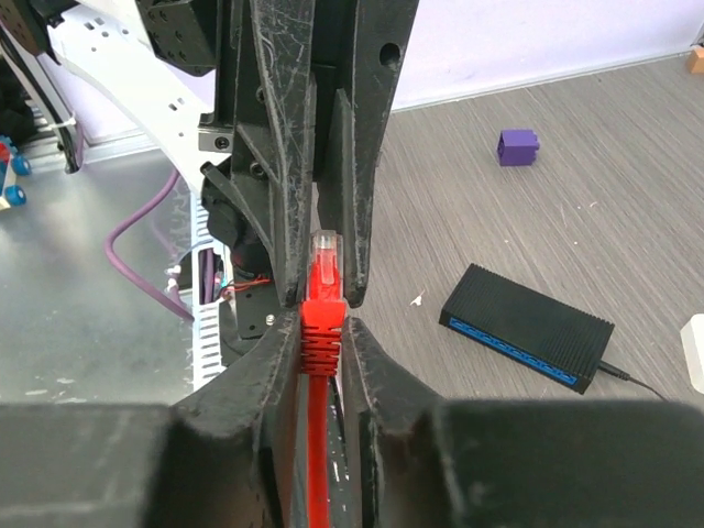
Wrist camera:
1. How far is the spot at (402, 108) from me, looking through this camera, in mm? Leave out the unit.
699
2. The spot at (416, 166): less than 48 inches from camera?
Yes.
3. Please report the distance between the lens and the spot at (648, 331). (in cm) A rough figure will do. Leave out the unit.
46
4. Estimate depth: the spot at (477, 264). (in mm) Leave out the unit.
517
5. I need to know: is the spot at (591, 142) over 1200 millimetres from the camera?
No.
